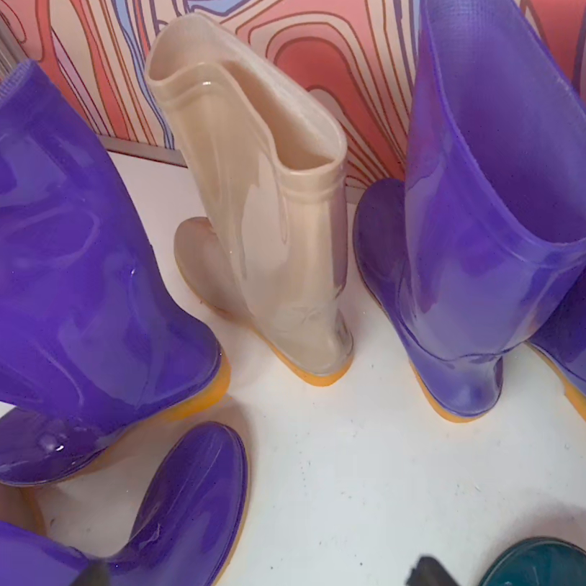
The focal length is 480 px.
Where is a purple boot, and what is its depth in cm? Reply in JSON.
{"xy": [477, 240], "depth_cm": 20.7}
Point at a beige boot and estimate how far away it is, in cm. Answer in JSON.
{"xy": [261, 141], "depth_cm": 25.4}
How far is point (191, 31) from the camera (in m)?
0.286
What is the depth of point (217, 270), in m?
0.474
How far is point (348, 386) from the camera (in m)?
0.448
